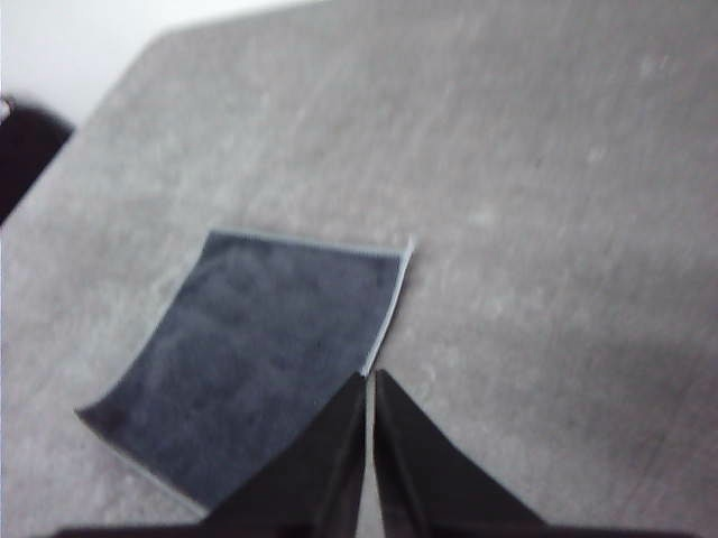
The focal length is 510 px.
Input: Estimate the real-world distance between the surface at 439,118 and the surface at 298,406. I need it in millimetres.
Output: Looks like 281mm.
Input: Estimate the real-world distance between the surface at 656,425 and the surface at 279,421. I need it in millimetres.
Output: Looks like 242mm.
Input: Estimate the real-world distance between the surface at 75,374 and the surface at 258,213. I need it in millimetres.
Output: Looks like 246mm.
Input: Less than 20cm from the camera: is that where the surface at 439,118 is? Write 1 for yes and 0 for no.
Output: 0
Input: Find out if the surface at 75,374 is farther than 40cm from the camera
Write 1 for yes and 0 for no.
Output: 1
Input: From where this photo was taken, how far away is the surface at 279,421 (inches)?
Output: Its depth is about 14.6in.
